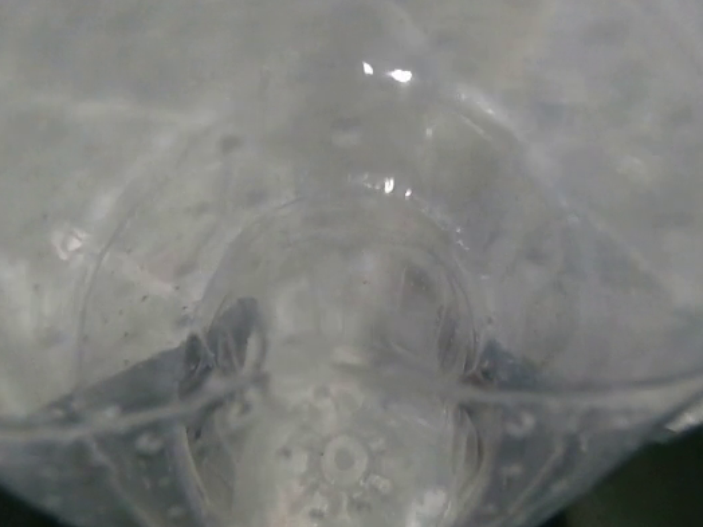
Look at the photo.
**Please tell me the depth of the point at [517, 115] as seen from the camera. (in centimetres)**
It's roughly 26.4 cm from the lens.

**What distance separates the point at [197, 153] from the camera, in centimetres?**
Somewhere near 28.3 cm.

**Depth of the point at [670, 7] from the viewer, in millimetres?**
About 252 mm from the camera.

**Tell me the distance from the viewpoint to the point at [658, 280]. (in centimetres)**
It's about 23.9 cm away.

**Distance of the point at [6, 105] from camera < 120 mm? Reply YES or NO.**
NO

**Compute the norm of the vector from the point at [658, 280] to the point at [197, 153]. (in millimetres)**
Close to 240 mm.

